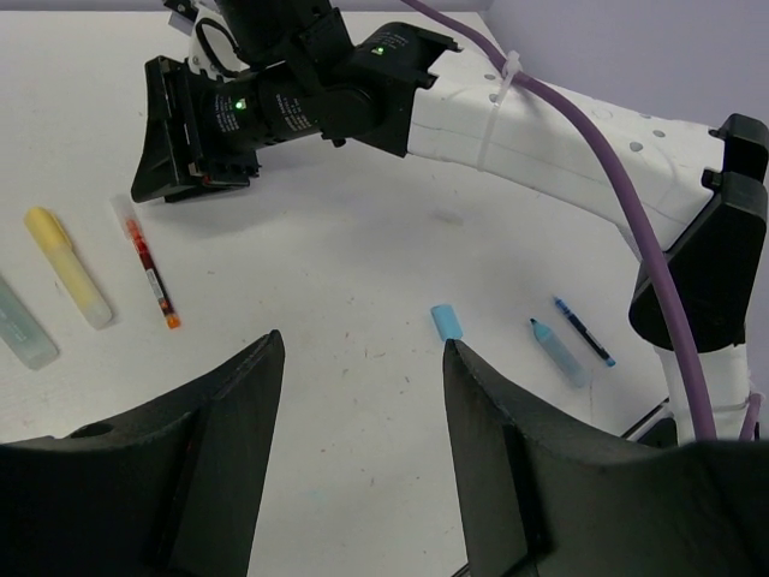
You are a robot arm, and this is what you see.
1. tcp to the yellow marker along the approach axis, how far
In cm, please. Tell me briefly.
About 20.7 cm along the axis.
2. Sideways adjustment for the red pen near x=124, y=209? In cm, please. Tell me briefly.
Just about 24.5 cm left.
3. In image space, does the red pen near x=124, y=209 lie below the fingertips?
No.
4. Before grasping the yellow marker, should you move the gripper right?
No
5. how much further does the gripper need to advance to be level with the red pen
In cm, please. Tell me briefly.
The red pen: 26.1 cm.
